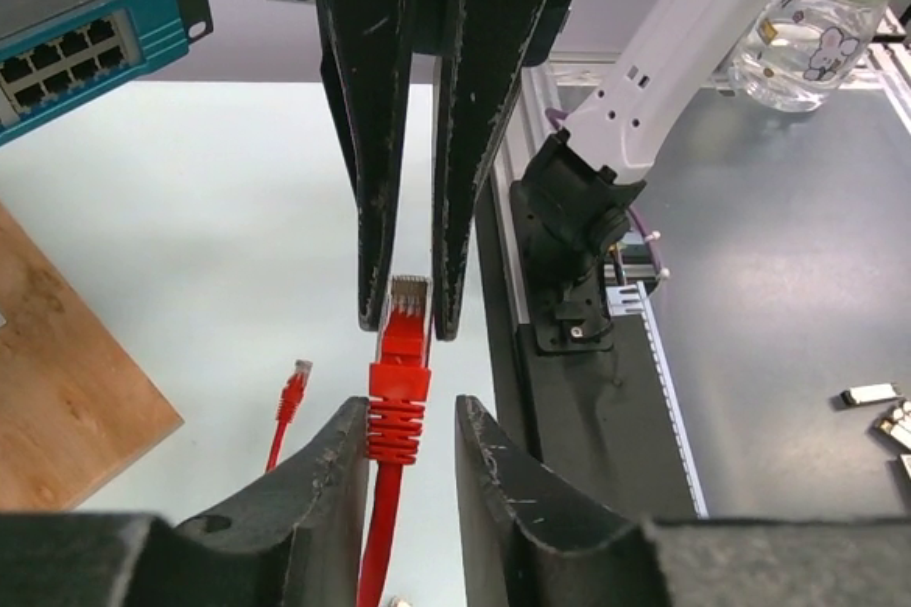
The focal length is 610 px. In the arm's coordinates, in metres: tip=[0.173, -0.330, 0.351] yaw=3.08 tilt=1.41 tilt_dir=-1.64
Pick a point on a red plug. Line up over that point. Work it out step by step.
Red plug: at (293, 391)
Spot straight below the gripper: (410, 413)
Gap right in the image ≈ -0.072 m
Gap up in the image ≈ 0.114 m
Image right, in the arm's axes = (cos(yaw), sin(yaw)) = (cos(3.08), sin(3.08)) = (-0.998, 0.062)
Image up, in the arm's axes = (-sin(yaw), cos(yaw)) = (-0.062, -0.998)
Move = gap right × image right + gap up × image up = -0.072 × (-0.998, 0.062) + 0.114 × (-0.062, -0.998) = (0.065, -0.118) m
Target = tip + move = (0.173, -0.330) + (0.065, -0.118) = (0.238, -0.448) m
Distance to move = √(0.065² + (-0.118)²) = 0.135 m
Already lined up (within 0.02 m)? 0.135 ≥ 0.02, so no
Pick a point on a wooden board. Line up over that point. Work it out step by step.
Wooden board: at (44, 410)
Spot straight below the gripper: (410, 413)
Gap right in the image ≈ -0.281 m
Gap up in the image ≈ 0.134 m
Image right, in the arm's axes = (cos(yaw), sin(yaw)) = (cos(3.08), sin(3.08)) = (-0.998, 0.062)
Image up, in the arm's axes = (-sin(yaw), cos(yaw)) = (-0.062, -0.998)
Move = gap right × image right + gap up × image up = -0.281 × (-0.998, 0.062) + 0.134 × (-0.062, -0.998) = (0.272, -0.151) m
Target = tip + move = (0.173, -0.330) + (0.272, -0.151) = (0.445, -0.481) m
Distance to move = √(0.272² + (-0.151)²) = 0.311 m
Already lined up (within 0.02 m)? 0.311 ≥ 0.02, so no
